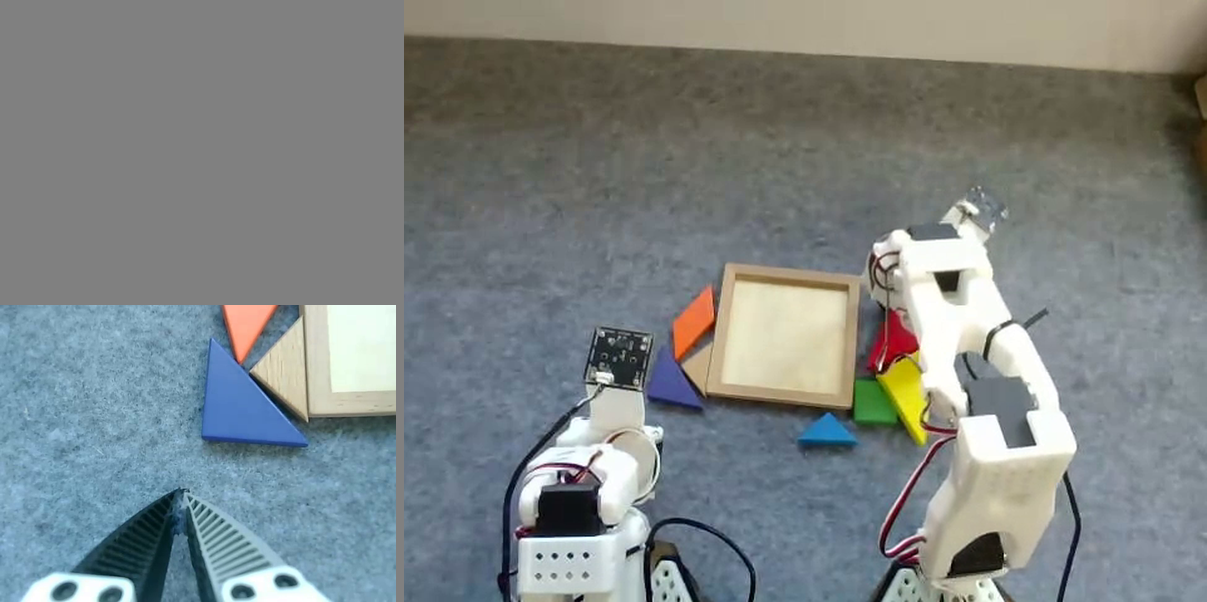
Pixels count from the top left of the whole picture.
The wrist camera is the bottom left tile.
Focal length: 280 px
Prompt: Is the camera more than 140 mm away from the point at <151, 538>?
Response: no

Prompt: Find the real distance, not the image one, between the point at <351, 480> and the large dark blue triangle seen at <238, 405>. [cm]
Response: About 6.0 cm.

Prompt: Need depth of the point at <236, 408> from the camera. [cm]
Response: Around 11.9 cm.

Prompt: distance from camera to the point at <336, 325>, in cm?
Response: I'd say 12.2 cm.

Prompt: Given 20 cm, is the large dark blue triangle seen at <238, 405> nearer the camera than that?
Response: yes

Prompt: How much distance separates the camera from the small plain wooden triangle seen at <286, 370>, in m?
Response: 0.120 m, roughly.

